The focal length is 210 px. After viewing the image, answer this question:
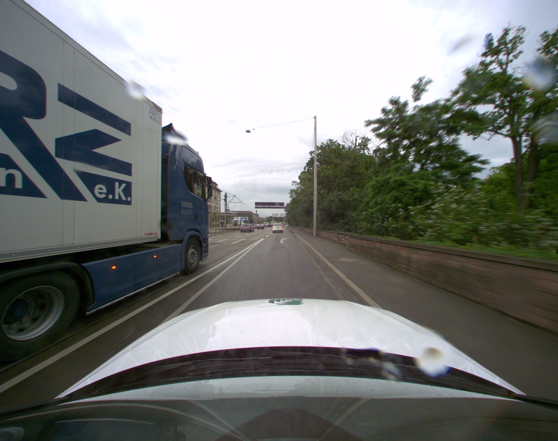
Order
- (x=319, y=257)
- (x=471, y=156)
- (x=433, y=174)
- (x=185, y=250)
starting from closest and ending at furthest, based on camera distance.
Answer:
(x=185, y=250) < (x=319, y=257) < (x=433, y=174) < (x=471, y=156)

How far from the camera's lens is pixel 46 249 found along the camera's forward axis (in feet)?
8.34

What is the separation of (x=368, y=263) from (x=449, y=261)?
274cm

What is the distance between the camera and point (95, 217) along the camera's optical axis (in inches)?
124

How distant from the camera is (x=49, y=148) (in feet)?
8.32

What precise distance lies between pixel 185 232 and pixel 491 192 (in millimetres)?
39885

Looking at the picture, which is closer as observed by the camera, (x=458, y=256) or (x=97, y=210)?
(x=97, y=210)

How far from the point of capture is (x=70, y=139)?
281 cm

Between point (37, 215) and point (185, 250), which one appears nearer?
point (37, 215)

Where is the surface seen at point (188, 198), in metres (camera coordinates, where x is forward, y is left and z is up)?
(6.03, 2.72, 0.58)

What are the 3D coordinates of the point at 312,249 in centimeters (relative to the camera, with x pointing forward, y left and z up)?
(1055, -149, -153)

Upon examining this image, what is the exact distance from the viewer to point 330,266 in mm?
6644

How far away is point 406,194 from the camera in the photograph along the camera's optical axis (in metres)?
8.89

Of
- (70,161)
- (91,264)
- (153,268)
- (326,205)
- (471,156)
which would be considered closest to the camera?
(70,161)

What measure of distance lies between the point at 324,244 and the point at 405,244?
673cm

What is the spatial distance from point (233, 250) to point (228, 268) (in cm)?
397

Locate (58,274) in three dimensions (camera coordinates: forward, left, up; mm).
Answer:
(2680, 2877, -694)

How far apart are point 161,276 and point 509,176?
3018cm

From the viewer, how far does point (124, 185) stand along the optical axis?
3650mm

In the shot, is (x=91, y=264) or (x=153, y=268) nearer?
(x=91, y=264)

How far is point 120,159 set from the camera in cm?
358

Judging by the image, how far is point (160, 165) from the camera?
189 inches

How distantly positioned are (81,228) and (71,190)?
1.76 feet
